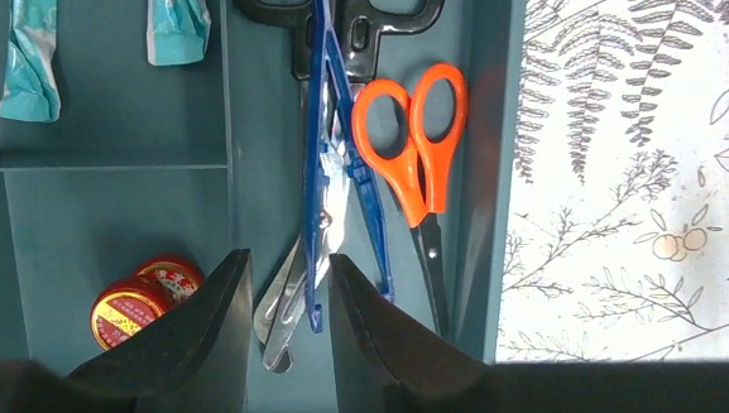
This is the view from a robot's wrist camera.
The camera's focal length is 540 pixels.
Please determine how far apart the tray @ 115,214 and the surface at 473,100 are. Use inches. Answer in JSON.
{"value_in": 4.7}
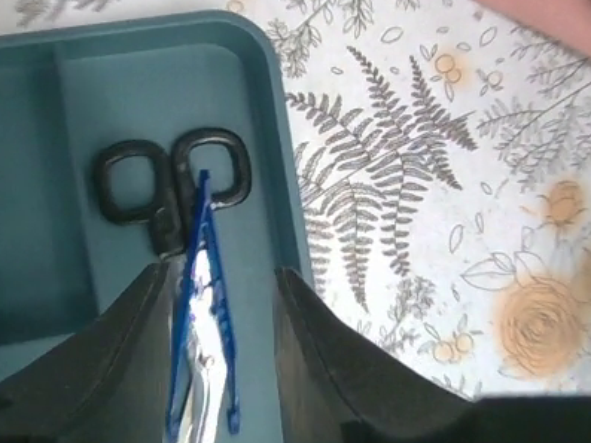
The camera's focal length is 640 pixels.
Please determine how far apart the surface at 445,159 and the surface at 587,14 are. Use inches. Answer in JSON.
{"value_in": 3.5}
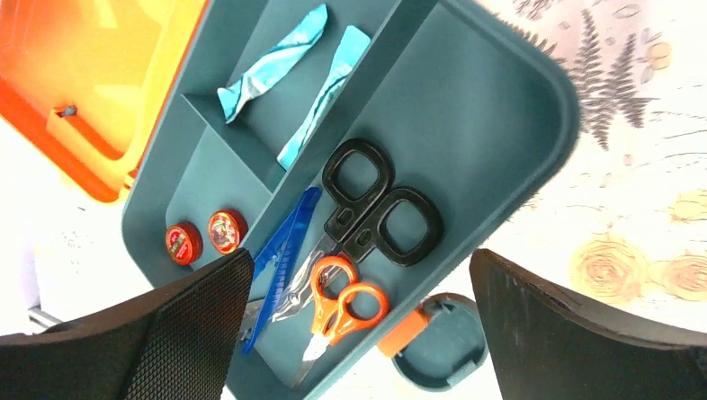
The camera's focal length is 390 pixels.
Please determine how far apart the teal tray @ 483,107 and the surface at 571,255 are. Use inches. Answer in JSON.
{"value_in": 5.4}
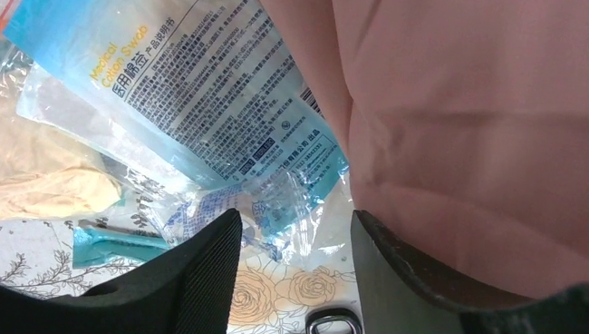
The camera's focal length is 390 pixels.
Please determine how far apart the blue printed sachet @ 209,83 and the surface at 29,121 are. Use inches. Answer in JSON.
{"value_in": 3.5}
